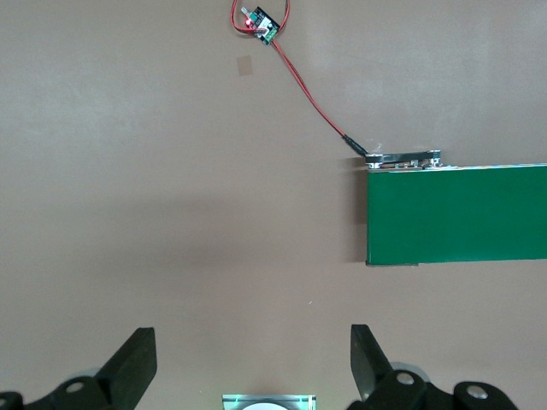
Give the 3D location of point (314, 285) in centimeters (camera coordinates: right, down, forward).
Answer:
(7.3, 14.5, 62.4)

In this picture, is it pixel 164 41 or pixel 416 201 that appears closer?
pixel 416 201

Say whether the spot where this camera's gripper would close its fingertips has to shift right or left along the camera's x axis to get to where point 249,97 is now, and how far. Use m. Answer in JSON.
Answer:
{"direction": "left", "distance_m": 0.035}

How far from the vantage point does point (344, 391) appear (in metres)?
0.672

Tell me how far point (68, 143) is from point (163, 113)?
0.609 feet

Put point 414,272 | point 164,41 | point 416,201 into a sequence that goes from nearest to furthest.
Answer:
point 416,201 < point 164,41 < point 414,272

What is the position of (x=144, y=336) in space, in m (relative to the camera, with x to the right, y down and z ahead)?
(-0.056, 0.054, 0.139)

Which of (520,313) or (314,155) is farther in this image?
(520,313)

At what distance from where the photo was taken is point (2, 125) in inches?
23.09

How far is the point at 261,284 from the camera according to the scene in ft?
2.061

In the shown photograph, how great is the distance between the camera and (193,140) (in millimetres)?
576

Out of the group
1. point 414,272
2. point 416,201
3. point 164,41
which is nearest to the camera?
point 416,201

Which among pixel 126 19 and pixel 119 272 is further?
pixel 119 272

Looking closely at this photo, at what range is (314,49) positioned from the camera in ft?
1.747

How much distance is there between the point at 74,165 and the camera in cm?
59.6

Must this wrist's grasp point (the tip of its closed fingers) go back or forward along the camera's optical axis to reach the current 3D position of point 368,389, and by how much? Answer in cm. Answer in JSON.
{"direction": "back", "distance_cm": 4.4}

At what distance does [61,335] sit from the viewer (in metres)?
0.677

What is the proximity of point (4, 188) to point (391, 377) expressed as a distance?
29.48 inches

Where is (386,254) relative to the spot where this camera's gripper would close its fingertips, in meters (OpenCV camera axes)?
(0.187, 0.011, 0.364)

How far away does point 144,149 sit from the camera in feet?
1.913

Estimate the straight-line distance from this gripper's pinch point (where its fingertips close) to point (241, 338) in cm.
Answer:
53.4

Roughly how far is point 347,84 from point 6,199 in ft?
2.151

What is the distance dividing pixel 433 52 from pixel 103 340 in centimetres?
81.2

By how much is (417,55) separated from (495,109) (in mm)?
158

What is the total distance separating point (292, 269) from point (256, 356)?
0.202 m

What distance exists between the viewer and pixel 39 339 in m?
0.682

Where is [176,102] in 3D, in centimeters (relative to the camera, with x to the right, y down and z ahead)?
(-17.0, -18.1, 56.3)
